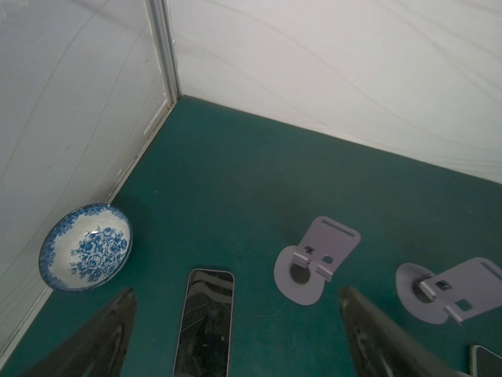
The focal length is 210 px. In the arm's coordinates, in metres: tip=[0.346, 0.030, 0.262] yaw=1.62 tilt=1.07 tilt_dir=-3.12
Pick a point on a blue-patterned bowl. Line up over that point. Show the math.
Blue-patterned bowl: at (87, 248)
Going straight down, the gripper lands at: (227, 324)
Offset right in the picture ~ -0.228 m
Offset up in the picture ~ 0.095 m
Picture right, in the arm's axes = (cos(yaw), sin(yaw)) = (cos(1.62), sin(1.62)) = (-0.049, 0.999)
Picture up, in the arm's axes = (-sin(yaw), cos(yaw)) = (-0.999, -0.049)
Move = offset right * picture right + offset up * picture up = -0.228 * (-0.049, 0.999) + 0.095 * (-0.999, -0.049) = (-0.084, -0.232) m
Target = tip + move = (0.346, 0.030) + (-0.084, -0.232) = (0.262, -0.202) m
Length of the move = sqrt((-0.084)**2 + (-0.232)**2) = 0.247 m
Already lined up (within 0.02 m)? 0.247 >= 0.02, so no
